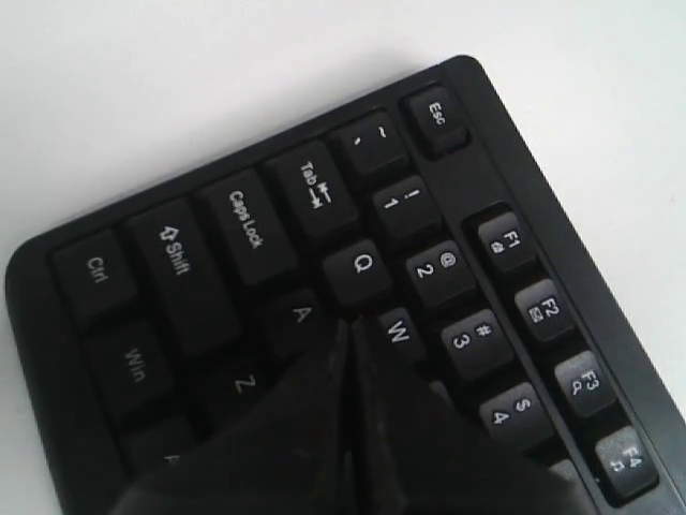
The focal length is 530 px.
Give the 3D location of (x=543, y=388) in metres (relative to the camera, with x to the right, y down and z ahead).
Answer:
(0.049, 0.037, 0.128)

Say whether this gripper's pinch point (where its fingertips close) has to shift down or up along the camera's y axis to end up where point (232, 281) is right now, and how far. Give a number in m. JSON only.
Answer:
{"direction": "up", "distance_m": 0.022}

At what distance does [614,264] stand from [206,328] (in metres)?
0.118

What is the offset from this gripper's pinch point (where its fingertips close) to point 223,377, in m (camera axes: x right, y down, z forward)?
(-0.029, 0.000, 0.005)

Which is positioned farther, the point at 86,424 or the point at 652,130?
the point at 652,130

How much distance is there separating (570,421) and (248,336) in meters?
0.079

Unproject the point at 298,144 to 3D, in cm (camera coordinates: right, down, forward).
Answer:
(-1.2, -2.4, 14.0)

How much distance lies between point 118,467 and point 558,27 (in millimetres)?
179

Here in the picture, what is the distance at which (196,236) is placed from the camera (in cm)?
13.1

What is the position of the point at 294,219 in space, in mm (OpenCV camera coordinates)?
(-12, -4, 133)

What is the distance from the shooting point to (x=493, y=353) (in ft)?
0.419

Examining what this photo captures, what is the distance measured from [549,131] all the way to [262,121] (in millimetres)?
89

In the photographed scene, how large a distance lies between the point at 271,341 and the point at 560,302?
7.1cm

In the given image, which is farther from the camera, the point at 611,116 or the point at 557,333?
the point at 611,116

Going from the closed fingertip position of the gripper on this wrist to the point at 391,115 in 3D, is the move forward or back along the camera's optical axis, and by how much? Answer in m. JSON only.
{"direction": "forward", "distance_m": 0.021}

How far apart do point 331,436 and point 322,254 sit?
0.067 metres

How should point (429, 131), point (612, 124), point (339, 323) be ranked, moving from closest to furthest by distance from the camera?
1. point (339, 323)
2. point (429, 131)
3. point (612, 124)

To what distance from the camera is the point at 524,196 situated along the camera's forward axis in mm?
138

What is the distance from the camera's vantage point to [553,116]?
166 millimetres

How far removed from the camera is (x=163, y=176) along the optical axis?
0.502 ft

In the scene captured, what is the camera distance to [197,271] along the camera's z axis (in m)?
0.129

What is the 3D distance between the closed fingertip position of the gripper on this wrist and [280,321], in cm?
2.2

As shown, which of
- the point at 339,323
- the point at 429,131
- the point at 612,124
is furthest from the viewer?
the point at 612,124

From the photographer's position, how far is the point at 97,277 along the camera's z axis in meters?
0.129

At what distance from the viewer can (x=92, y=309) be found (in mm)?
127

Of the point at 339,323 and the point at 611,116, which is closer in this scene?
the point at 339,323

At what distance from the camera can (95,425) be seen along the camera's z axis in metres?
0.125
